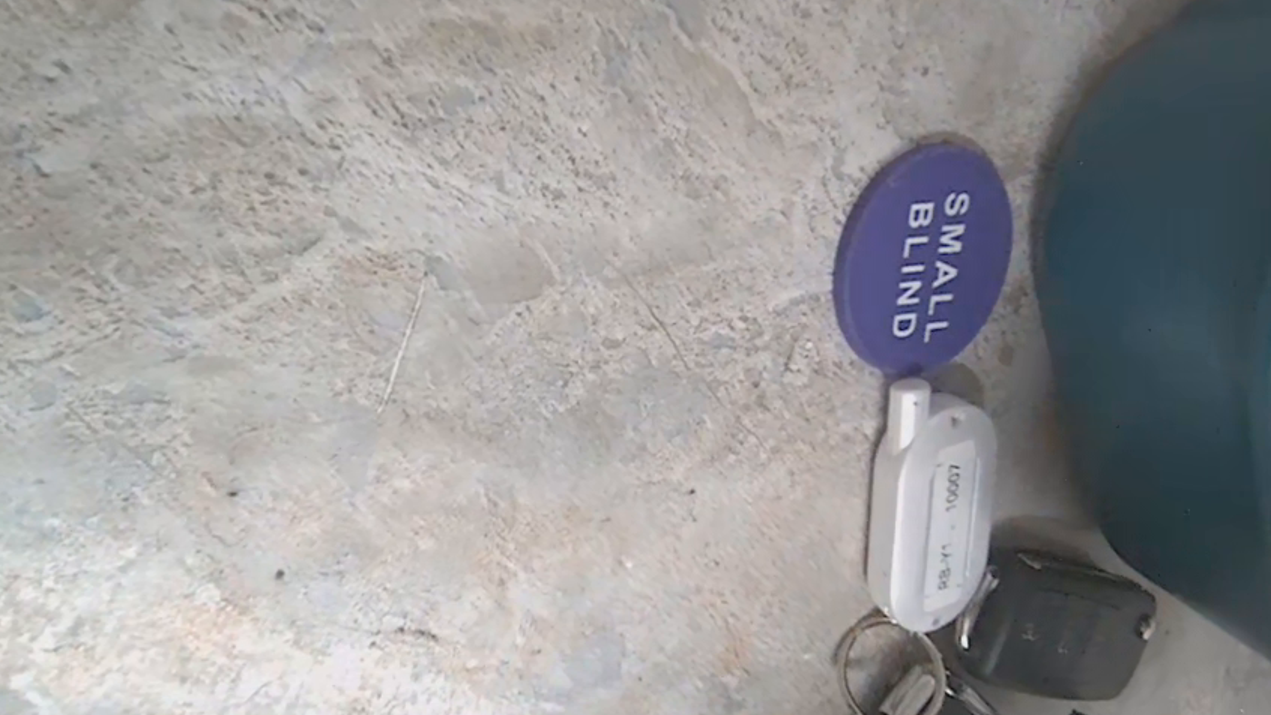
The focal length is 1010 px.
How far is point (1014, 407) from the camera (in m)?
0.246
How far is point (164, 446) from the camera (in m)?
0.157
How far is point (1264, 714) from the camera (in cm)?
35.0
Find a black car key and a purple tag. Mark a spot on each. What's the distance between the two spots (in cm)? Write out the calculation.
Black car key: pixel (1056, 627), depth ≈ 25.5 cm
Purple tag: pixel (926, 239), depth ≈ 21.1 cm
Gap across the image ≈ 10.0 cm
Depth gap = 25.5 − 21.1 = 4.4 cm
Straight-line distance = √(gap across the image² + depth gap²) = √(10.0² + 4.4²) = 10.9 cm
